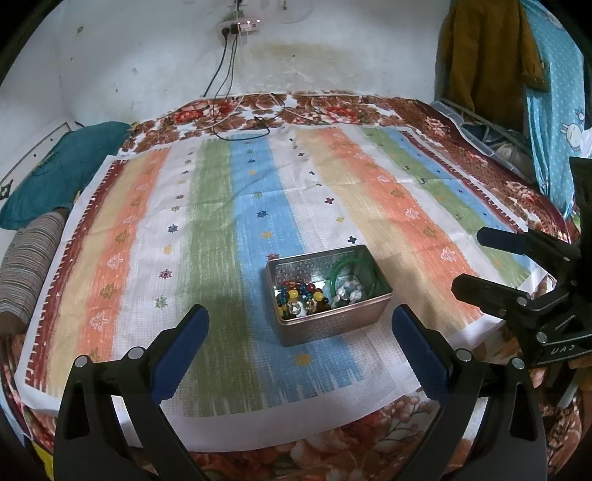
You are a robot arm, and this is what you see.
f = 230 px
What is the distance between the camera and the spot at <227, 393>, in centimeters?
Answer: 21.4 centimeters
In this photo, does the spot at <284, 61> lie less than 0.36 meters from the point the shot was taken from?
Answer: Nope
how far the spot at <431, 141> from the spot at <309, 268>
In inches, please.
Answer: 38.3 inches
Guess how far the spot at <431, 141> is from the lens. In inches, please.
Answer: 34.1 inches
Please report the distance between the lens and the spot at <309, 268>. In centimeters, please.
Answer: 31.7 centimeters
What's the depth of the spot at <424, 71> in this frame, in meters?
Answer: 0.916 meters
